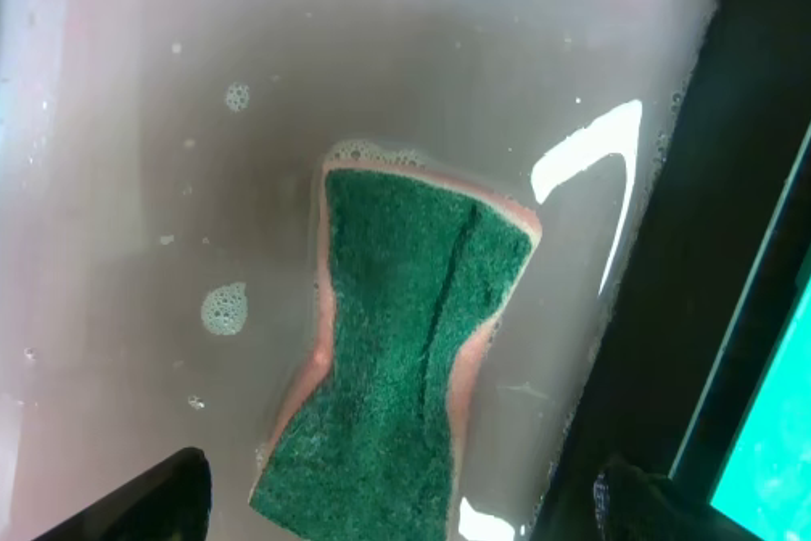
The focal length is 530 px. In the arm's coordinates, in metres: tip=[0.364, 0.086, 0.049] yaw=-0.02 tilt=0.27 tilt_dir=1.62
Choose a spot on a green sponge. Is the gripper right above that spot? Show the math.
Green sponge: pixel (404, 355)
Spot straight below the gripper: (403, 390)
Error right in the picture ~ 0.001 m
Error up in the picture ~ 0.010 m
Picture right, in the arm's axes = (cos(yaw), sin(yaw)) = (cos(-0.02), sin(-0.02)) = (1.000, -0.020)
Picture up, in the arm's axes = (-sin(yaw), cos(yaw)) = (0.020, 1.000)
Move = error right * picture right + error up * picture up = 0.001 * (1.000, -0.020) + 0.010 * (0.020, 1.000) = (0.001, 0.010) m
Target = tip + move = (0.364, 0.086) + (0.001, 0.010) = (0.365, 0.096) m
Length of the move = sqrt(0.001**2 + 0.010**2) = 0.010 m
Lined up (within 0.02 m)? 0.010 < 0.02, so yes
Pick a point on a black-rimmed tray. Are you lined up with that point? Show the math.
Black-rimmed tray: pixel (726, 242)
Spot straight below the gripper: (403, 390)
Error right in the picture ~ 0.066 m
Error up in the picture ~ 0.042 m
Picture right, in the arm's axes = (cos(yaw), sin(yaw)) = (cos(-0.02), sin(-0.02)) = (1.000, -0.020)
Picture up, in the arm's axes = (-sin(yaw), cos(yaw)) = (0.020, 1.000)
Move = error right * picture right + error up * picture up = 0.066 * (1.000, -0.020) + 0.042 * (0.020, 1.000) = (0.067, 0.041) m
Target = tip + move = (0.364, 0.086) + (0.067, 0.041) = (0.431, 0.127) m
Length of the move = sqrt(0.067**2 + 0.041**2) = 0.079 m
Lined up (within 0.02 m)? 0.079 >= 0.02, so no
